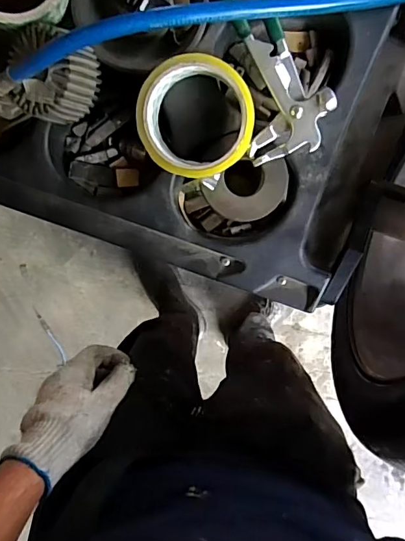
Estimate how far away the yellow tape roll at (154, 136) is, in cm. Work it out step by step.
Edges: (195, 53), (195, 179)
True size: about 10.4 cm
Size in the image = 179 - 53 = 126 px
Focal length: about 460 px
Depth = focal length * true size / size in the image = 460 * 10.4 / 126 = 38.0 cm
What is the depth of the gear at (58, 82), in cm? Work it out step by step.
Edges: (54, 25), (54, 123)
True size: about 7.8 cm
Size in the image = 123 - 25 = 98 px
Depth = focal length * true size / size in the image = 460 * 7.8 / 98 = 36.6 cm
